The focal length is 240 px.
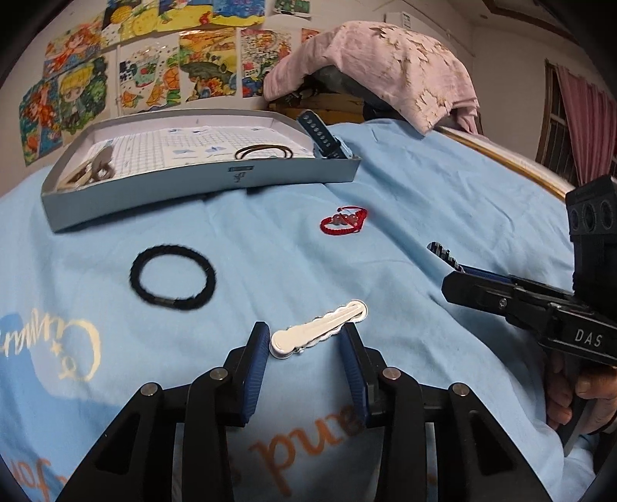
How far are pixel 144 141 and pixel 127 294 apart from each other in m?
0.258

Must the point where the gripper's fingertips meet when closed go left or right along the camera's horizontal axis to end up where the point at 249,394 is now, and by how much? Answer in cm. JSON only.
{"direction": "left", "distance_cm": 1.9}

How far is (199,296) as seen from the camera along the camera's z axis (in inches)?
4.81

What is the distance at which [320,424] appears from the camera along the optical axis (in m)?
0.079

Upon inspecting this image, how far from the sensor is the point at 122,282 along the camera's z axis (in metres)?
0.115

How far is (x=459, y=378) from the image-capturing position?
87mm

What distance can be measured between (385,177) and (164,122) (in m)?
0.351

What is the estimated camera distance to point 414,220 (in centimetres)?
20.1

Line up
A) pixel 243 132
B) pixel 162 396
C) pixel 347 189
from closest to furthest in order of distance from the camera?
pixel 162 396, pixel 347 189, pixel 243 132

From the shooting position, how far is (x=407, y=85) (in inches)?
14.24

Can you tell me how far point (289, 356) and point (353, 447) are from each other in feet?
0.162

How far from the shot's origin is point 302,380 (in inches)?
3.70

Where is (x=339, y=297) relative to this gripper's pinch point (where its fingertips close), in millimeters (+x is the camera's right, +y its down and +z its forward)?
(19, -19, 3)

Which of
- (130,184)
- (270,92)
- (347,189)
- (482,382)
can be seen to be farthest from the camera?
(270,92)

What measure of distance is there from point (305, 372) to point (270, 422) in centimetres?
2.8

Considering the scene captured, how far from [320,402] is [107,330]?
11.6cm

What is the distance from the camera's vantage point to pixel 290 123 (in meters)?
0.366

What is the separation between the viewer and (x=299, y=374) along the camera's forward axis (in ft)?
0.314

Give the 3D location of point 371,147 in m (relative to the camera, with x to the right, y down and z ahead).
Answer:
(0.104, -0.192, 0.329)

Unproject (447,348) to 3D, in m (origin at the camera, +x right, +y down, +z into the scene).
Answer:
(0.073, 0.040, 0.101)

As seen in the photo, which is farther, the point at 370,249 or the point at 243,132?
the point at 243,132

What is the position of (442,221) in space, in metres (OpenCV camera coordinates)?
(0.131, -0.046, 0.198)

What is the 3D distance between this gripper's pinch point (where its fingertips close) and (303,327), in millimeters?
20

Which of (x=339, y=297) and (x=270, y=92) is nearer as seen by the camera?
(x=339, y=297)

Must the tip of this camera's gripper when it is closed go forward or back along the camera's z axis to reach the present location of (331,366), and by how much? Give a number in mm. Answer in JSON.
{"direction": "back", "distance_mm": 30}

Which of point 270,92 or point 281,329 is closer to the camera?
point 281,329

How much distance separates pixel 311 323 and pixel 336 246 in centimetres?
6.9
